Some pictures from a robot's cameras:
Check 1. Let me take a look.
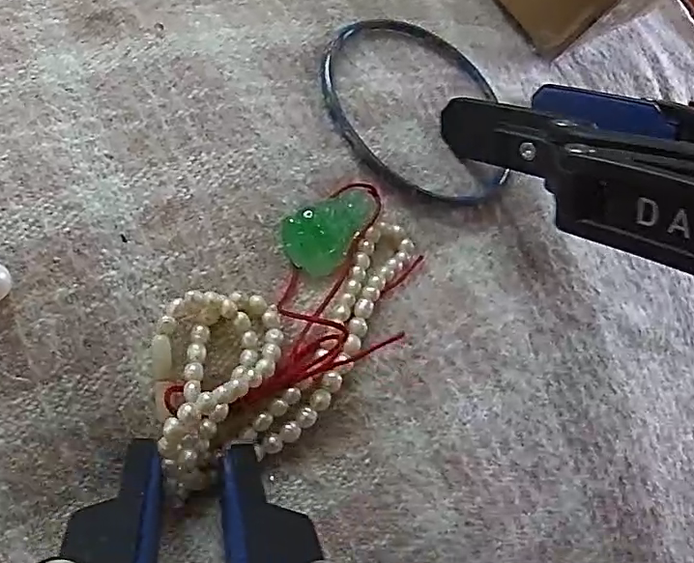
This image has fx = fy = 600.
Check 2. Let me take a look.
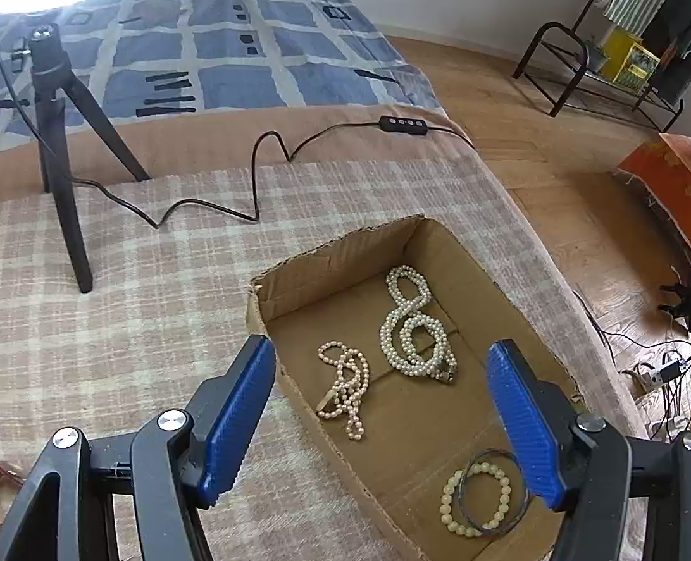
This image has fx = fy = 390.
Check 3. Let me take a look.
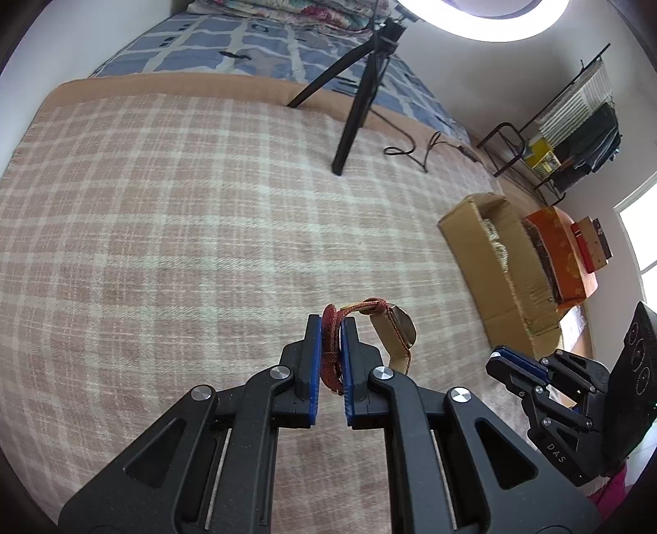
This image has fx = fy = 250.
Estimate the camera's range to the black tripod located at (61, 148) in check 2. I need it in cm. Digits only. 21.6
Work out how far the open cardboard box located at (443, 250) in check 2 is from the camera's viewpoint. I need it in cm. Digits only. 32.0
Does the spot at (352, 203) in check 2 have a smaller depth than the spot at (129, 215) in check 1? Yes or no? No
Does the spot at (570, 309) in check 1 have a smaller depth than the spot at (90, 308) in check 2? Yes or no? Yes
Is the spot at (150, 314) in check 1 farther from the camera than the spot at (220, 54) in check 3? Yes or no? No
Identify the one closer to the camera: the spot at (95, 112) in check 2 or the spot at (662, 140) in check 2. spot at (95, 112) in check 2
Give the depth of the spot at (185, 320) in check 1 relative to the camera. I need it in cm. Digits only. 12.2
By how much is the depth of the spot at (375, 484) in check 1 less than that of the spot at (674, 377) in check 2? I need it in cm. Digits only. 58.9
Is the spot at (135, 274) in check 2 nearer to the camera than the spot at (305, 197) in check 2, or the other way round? spot at (135, 274) in check 2
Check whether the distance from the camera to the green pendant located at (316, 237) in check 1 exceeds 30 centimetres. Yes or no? No
